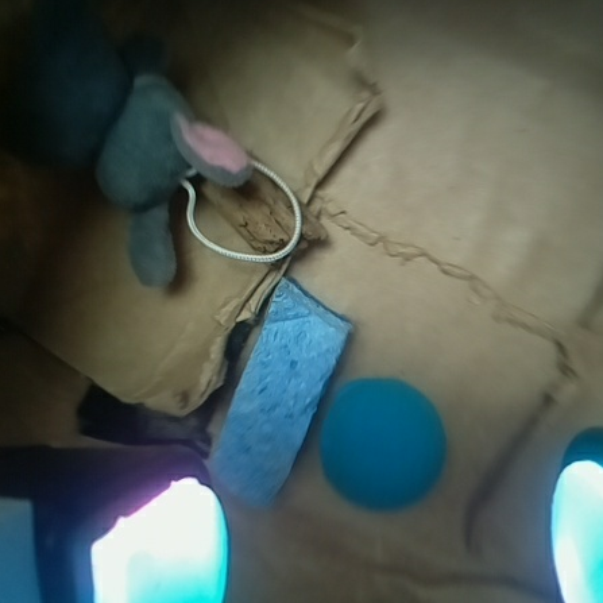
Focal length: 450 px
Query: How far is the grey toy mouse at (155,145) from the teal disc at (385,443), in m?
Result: 0.121m.
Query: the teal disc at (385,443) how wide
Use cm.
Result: 4.6cm.
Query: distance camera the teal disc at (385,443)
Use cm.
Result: 16.1cm.
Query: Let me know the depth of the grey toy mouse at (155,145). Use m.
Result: 0.122m.
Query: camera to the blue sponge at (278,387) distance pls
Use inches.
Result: 5.5in.
